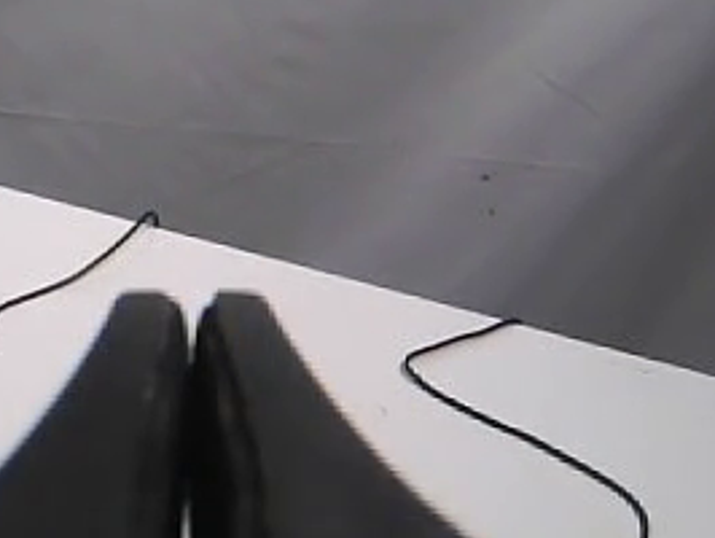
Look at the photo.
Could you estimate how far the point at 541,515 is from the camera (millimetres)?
I'd say 560 mm.
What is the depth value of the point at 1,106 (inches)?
Roughly 46.8 in.
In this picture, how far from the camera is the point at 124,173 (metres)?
The point at 124,173 sits about 1.211 m away.
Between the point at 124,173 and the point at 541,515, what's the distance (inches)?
Roughly 28.9 in.
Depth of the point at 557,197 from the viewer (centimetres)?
It's 120.6 cm away.
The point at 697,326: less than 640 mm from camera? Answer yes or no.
No.
